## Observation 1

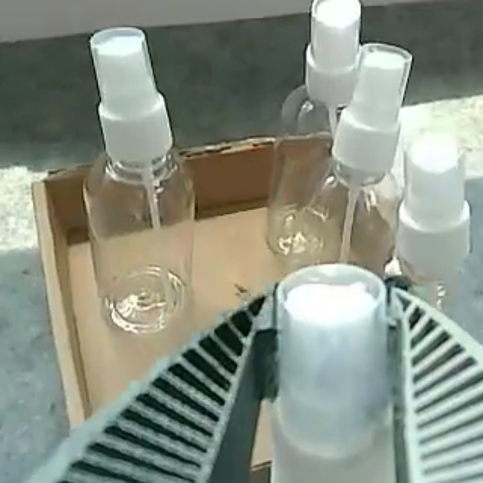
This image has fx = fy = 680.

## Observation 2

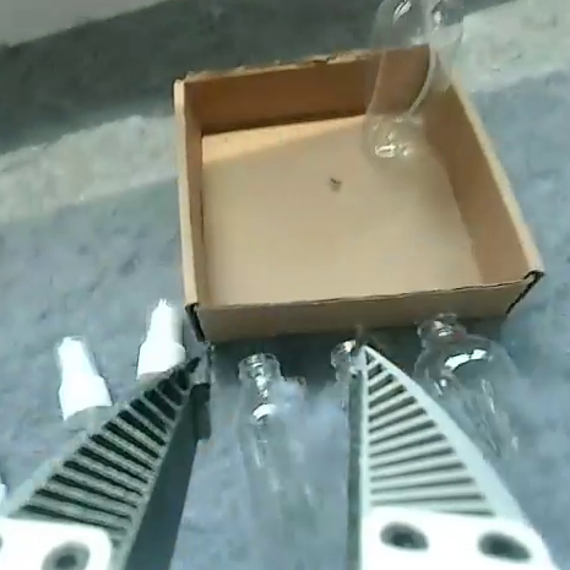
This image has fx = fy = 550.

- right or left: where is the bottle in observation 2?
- Right
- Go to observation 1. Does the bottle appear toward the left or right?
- Left
